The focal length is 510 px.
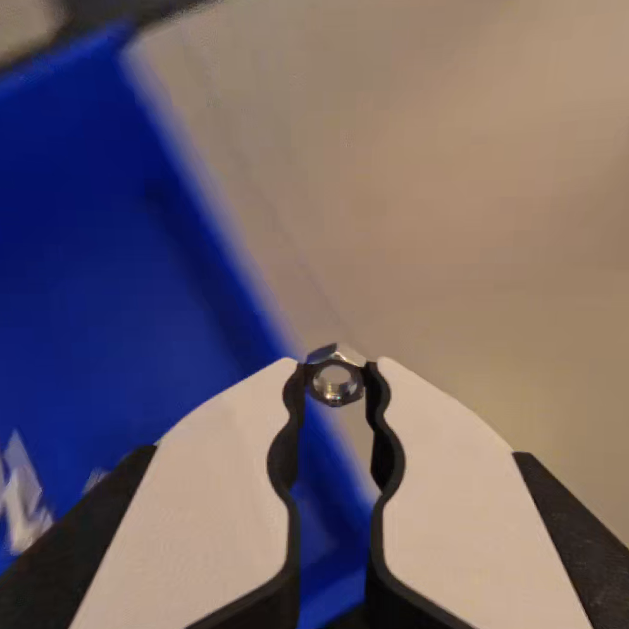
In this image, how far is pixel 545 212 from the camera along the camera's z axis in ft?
1.13

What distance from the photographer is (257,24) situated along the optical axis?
385mm

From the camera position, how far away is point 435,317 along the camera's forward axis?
0.33 meters

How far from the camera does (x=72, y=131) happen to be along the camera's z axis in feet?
0.96
